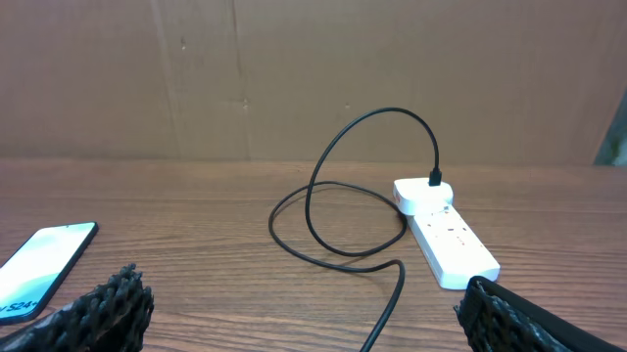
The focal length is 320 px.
approach-axis distance from the jaw tips to the phone (millimetres): 205
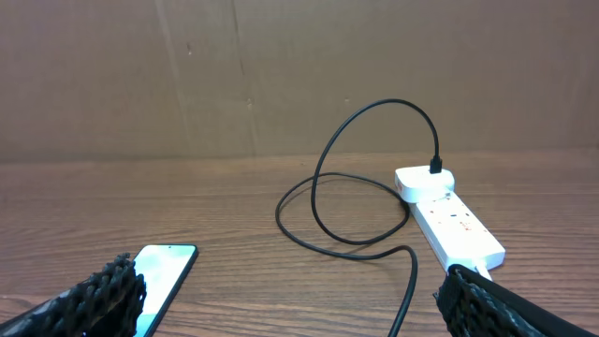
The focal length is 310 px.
approach-axis distance from the jaw tips to the phone (millimetres): 208
